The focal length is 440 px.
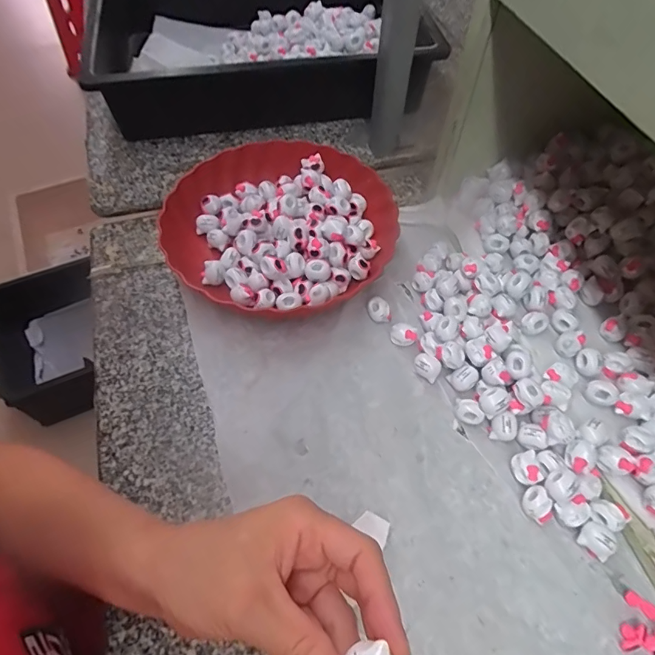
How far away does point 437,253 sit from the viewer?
478 millimetres

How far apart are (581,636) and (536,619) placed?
32 millimetres

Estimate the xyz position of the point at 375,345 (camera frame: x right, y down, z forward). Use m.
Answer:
(0.048, 0.018, 0.439)

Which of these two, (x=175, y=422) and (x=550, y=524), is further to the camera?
(x=175, y=422)

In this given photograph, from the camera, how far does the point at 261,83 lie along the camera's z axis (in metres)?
0.586

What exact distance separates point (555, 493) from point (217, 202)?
1.459 ft

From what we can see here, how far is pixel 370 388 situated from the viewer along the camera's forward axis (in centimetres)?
41.5

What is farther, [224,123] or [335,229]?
[224,123]

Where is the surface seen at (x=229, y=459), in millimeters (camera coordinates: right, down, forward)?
(-84, 113, 379)

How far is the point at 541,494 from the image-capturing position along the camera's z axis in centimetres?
34.8

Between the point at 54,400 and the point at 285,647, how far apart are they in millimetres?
1118

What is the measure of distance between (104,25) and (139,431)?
0.614 meters

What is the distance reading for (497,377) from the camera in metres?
0.384

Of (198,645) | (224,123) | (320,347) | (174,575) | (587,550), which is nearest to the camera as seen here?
(174,575)

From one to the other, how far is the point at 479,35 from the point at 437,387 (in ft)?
1.028

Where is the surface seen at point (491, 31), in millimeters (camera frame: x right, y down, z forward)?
(142, -255, 382)

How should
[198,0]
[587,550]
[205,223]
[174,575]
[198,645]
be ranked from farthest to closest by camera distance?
[198,0] → [205,223] → [587,550] → [198,645] → [174,575]

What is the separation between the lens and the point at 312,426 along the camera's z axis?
15.38 inches

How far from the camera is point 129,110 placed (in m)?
0.574

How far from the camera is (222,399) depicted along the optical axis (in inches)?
16.05

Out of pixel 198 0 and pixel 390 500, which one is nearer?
pixel 390 500

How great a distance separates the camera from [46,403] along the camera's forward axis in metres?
1.081

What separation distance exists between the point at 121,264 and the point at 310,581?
0.409m
